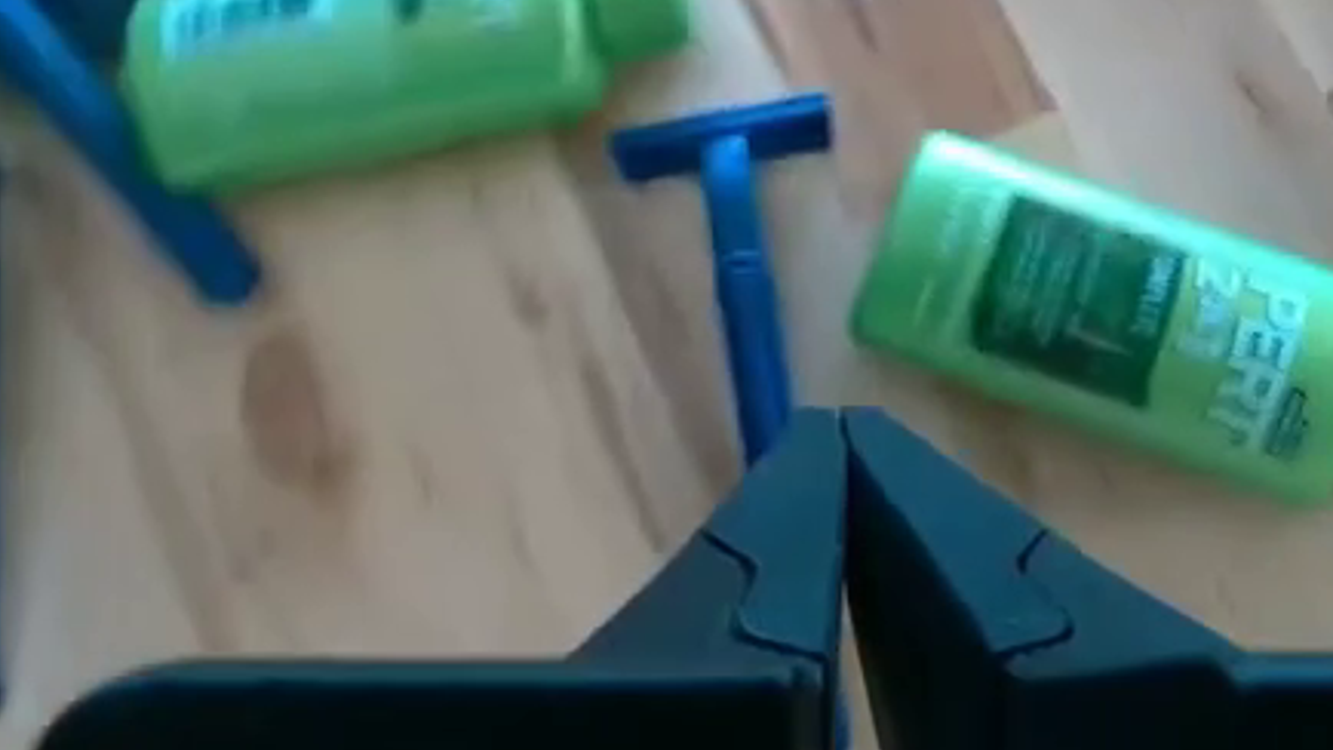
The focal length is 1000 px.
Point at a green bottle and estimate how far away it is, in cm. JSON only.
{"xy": [1082, 302], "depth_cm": 15.1}
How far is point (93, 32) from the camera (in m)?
0.187
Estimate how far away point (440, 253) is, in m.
0.184
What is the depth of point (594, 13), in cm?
17.2
